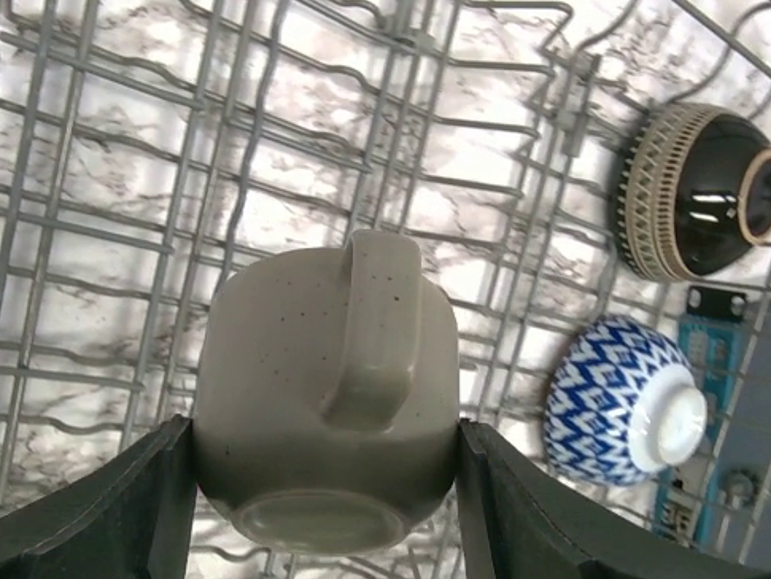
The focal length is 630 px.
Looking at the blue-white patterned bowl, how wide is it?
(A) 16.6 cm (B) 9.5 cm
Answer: B
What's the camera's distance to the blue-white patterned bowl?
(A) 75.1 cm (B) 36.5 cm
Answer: B
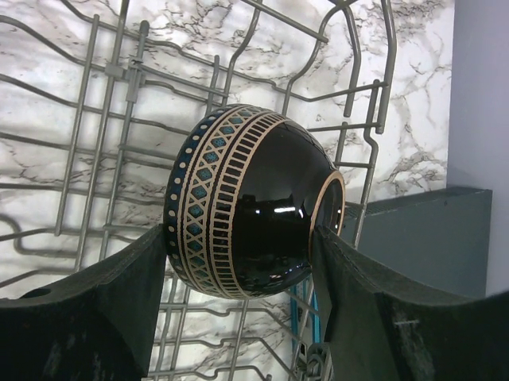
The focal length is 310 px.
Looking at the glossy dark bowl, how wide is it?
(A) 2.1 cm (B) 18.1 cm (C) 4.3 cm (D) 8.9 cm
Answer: D
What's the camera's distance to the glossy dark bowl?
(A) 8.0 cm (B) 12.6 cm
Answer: B
